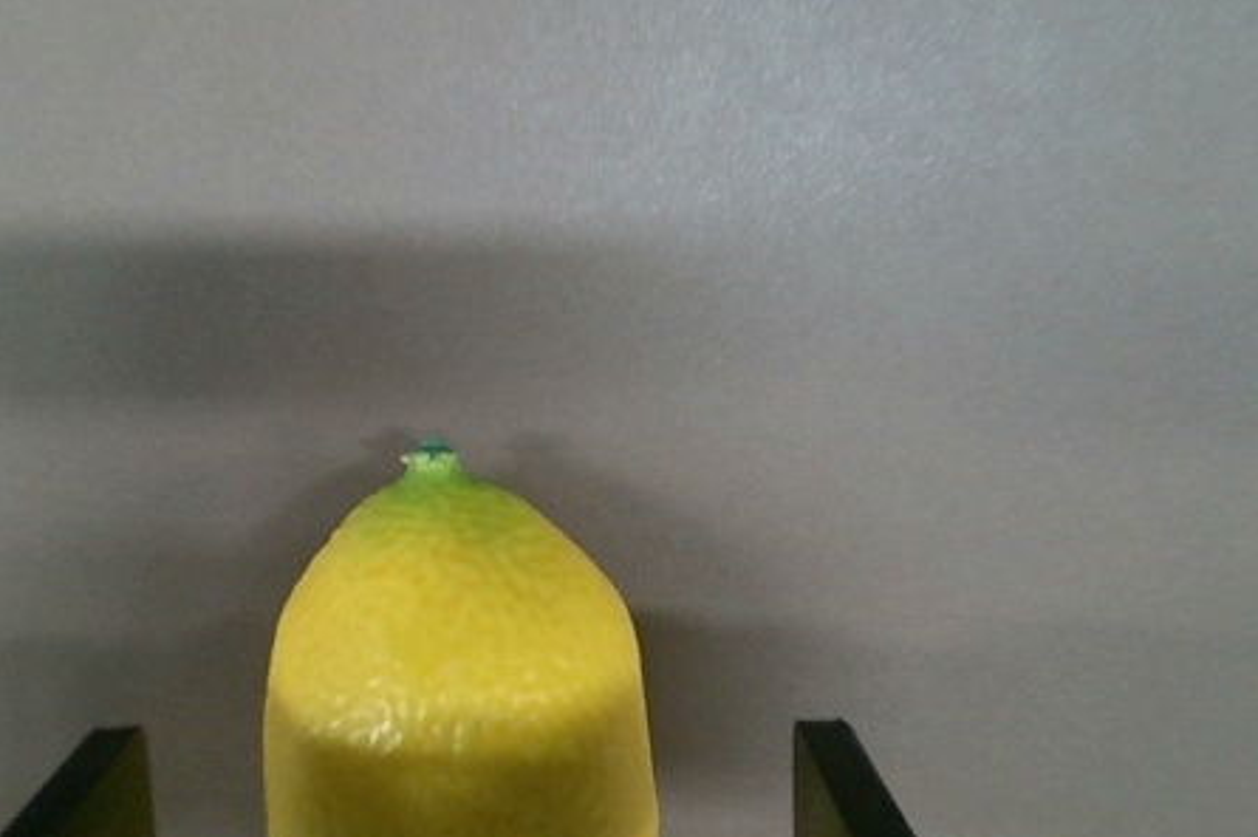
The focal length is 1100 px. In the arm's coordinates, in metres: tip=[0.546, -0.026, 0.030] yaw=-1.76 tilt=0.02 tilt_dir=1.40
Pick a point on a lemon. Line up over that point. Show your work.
Lemon: at (462, 801)
Spot straight below the gripper: (474, 739)
Gap right in the image ≈ 0.000 m
Gap up in the image ≈ 0.002 m
Image right, in the arm's axes = (cos(yaw), sin(yaw)) = (cos(-1.76), sin(-1.76)) = (-0.188, -0.982)
Image up, in the arm's axes = (-sin(yaw), cos(yaw)) = (0.982, -0.188)
Move = gap right × image right + gap up × image up = 0.000 × (-0.188, -0.982) + 0.002 × (0.982, -0.188) = (0.002, 0.000) m
New position = tip + move = (0.546, -0.026) + (0.002, 0.000) = (0.548, -0.026) m
Distance to move = √(0.002² + 0.000²) = 0.002 m
Lined up to begin with (within 0.02 m)? 0.002 < 0.02, so yes
